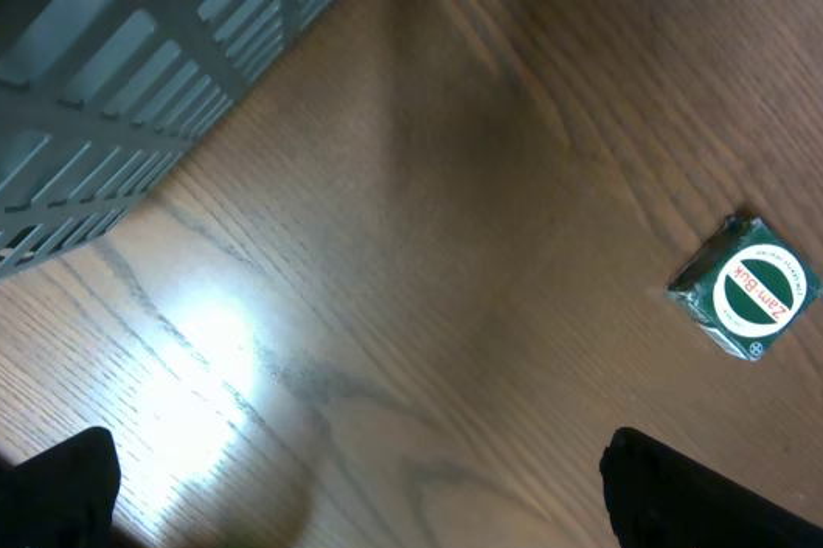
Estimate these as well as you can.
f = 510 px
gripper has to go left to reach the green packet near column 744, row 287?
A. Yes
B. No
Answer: B.
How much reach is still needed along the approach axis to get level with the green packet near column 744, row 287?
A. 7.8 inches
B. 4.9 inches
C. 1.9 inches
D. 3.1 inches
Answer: A.
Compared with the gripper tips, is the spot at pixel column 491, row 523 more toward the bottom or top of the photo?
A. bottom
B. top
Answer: A.
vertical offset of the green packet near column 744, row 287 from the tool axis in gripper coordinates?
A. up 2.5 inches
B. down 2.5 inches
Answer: B.
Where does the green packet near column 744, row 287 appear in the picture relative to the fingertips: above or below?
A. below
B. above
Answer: B.
